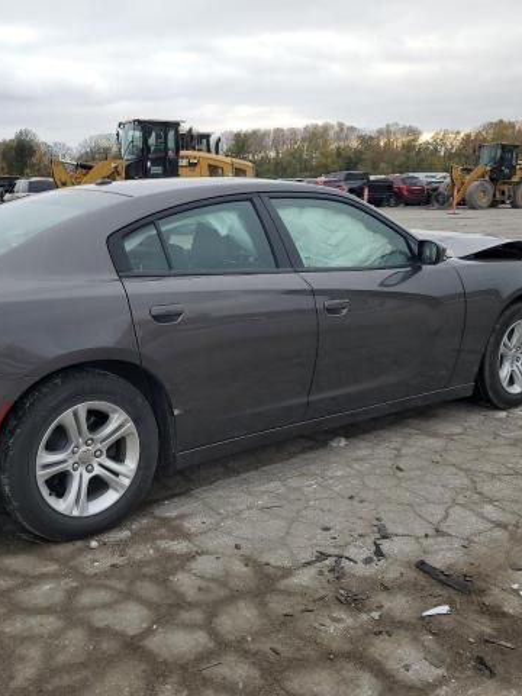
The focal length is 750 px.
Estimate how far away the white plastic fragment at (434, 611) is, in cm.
265.0
